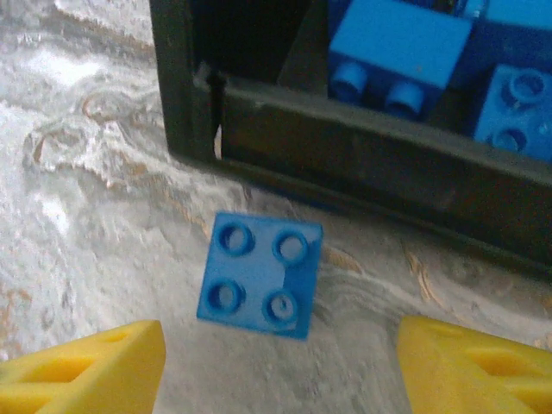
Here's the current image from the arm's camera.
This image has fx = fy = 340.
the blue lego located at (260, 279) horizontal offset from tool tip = Left 0.6 cm.
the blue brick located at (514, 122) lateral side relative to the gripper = Right.
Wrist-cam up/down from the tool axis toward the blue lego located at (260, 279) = Up.
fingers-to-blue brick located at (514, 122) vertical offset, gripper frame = Up 5.4 cm.
